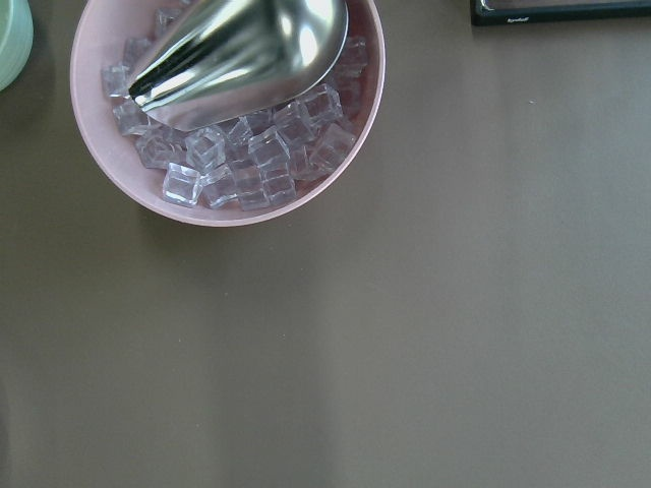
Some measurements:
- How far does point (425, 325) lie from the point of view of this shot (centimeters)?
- 36.5 cm.
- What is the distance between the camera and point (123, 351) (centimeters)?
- I'd say 38.5 cm.
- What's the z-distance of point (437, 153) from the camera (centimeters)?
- Looks like 36.7 cm.
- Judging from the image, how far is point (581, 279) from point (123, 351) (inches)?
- Approximately 14.4 in.
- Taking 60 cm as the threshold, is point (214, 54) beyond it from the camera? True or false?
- False.
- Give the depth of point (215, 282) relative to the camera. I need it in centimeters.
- Looks like 38.0 cm.
